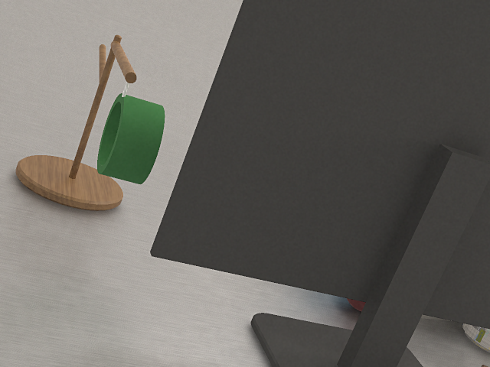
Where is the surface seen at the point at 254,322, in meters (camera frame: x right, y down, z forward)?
(0.011, 0.158, 0.902)

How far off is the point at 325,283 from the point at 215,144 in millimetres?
203

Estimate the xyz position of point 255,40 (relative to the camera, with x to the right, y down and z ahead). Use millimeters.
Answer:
(9, -128, 707)

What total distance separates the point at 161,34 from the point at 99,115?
1269mm

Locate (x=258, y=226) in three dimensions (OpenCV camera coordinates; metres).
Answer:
(0.013, 0.043, 0.782)

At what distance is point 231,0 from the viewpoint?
5.093 m

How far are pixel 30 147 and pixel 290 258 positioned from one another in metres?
0.545

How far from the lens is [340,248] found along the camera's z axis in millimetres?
819

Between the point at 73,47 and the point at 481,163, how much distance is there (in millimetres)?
1391

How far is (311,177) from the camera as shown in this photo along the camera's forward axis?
0.777 m

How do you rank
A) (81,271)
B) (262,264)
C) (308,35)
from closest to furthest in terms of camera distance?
(308,35) < (262,264) < (81,271)

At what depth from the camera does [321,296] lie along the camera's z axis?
3.508 ft

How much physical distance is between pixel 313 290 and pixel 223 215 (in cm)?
13.8

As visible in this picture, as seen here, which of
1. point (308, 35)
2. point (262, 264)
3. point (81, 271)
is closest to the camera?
point (308, 35)

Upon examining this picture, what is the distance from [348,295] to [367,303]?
23mm

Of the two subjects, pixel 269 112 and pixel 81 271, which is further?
pixel 81 271

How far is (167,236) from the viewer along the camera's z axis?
2.490 feet

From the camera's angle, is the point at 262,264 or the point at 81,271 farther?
the point at 81,271

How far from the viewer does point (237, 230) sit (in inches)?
30.62

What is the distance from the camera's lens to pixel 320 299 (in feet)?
3.470

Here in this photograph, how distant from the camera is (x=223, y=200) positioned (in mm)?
761

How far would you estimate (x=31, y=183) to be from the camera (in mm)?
1034

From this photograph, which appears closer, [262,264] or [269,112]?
[269,112]
